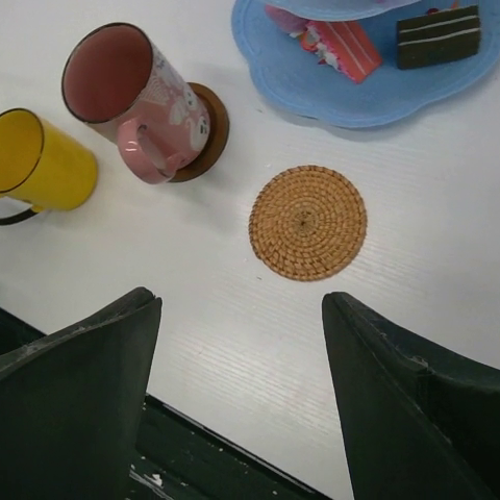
Q: Can you tell if your hand is to the left of the yellow mug?
A: No
Q: in the frame, does the yellow mug sit left or right of the brown coaster at (307, 223)?
A: Left
Q: The brown coaster at (307, 223) is the goal: which vertical direction on screen gets the yellow mug there?
A: Down
